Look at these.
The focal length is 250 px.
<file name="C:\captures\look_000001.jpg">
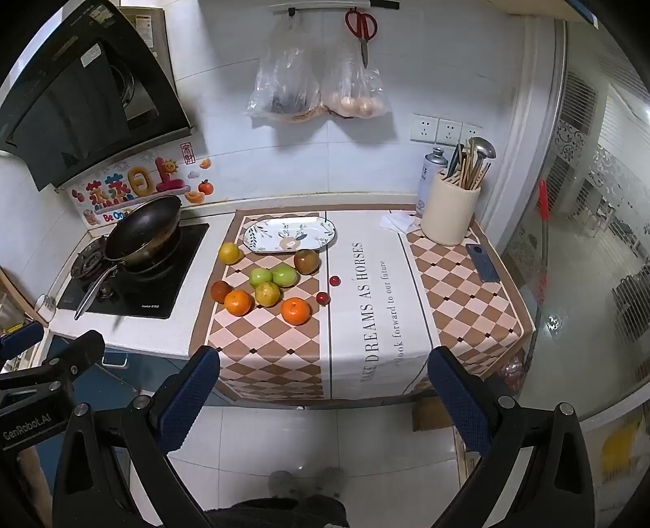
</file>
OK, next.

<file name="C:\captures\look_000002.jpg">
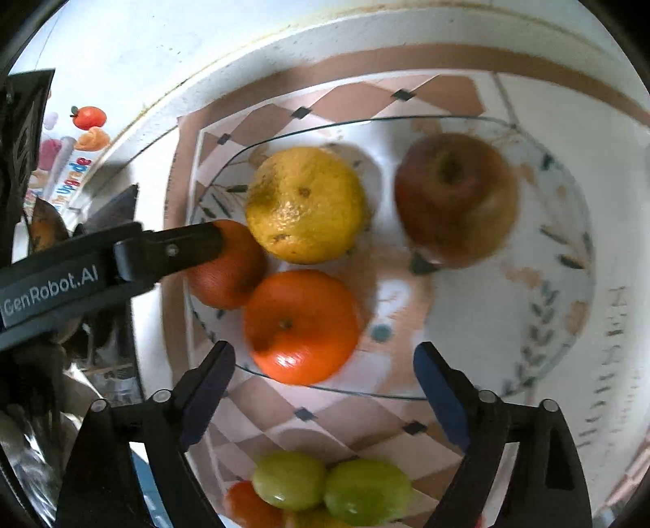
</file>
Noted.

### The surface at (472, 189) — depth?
7.9 centimetres

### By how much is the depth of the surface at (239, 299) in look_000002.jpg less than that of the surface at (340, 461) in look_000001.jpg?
78.8 centimetres

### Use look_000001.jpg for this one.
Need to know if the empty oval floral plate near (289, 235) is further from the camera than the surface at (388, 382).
yes

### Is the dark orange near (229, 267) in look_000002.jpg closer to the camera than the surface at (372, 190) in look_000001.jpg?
yes

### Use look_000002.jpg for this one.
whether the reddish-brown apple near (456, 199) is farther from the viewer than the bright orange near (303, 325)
no

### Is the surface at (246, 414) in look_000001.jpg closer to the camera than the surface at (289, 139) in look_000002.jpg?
no

